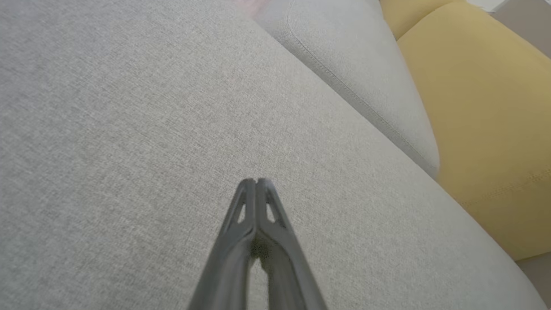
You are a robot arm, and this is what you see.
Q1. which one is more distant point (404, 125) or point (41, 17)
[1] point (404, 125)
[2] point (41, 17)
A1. 1

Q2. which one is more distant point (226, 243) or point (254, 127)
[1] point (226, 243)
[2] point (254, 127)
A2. 2

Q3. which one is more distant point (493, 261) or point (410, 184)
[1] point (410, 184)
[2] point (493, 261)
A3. 2

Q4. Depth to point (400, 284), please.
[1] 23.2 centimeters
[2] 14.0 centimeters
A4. 1

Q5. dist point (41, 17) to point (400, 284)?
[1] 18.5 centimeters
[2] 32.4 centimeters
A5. 2

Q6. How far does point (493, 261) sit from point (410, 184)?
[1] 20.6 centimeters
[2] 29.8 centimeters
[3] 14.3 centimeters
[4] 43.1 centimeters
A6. 1

